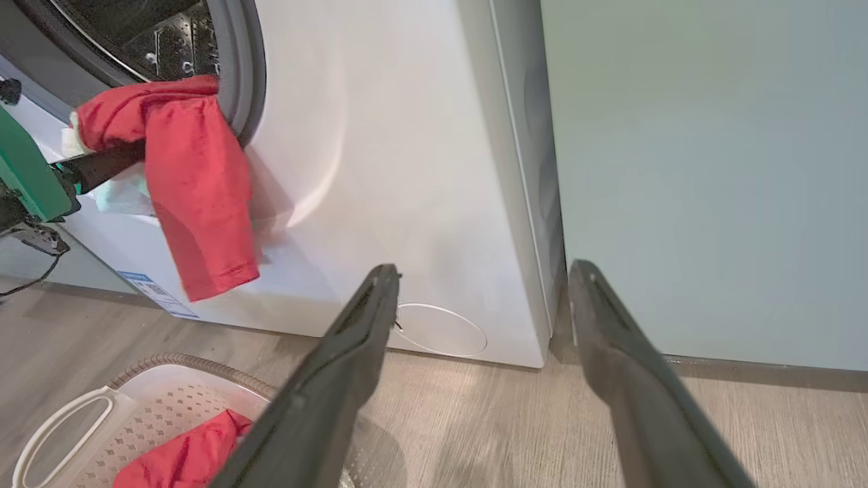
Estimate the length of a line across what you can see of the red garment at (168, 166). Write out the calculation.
True size ≈ 18.2 cm
Edges: (139, 84), (215, 295)
Size in the image = √((215 − 139)² + (295 − 84)²) = 224 px
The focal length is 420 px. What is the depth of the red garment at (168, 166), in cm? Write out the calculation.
Depth = focal length × true size / size in the image = 420 × 18.2 / 224 = 34.1 cm
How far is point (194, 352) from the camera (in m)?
0.625
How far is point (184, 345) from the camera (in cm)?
64.5
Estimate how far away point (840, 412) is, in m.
0.403
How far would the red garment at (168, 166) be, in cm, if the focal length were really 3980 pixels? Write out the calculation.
Depth = focal length × true size / size in the image = 3980 × 18.2 / 224 = 323.4 cm
